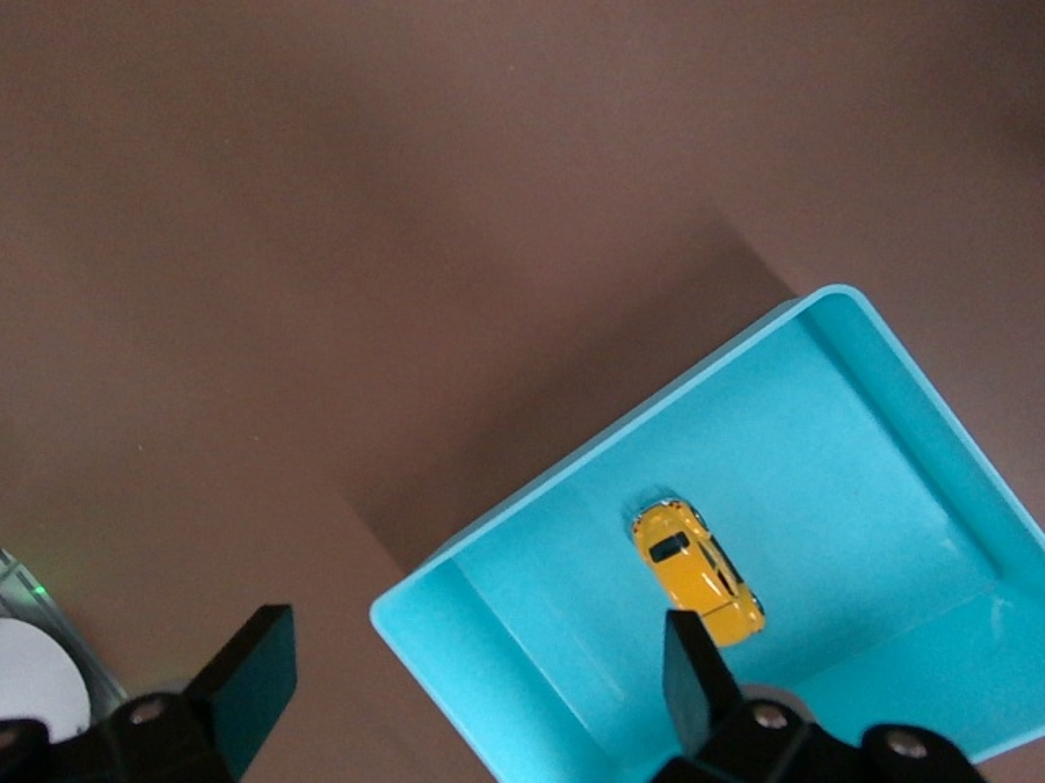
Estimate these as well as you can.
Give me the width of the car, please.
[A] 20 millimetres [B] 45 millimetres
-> B
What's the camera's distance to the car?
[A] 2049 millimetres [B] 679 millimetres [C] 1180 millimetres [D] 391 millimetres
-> D
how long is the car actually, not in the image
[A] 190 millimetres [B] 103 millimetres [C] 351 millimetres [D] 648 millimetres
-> B
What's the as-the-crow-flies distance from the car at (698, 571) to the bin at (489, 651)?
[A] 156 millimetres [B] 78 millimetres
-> A
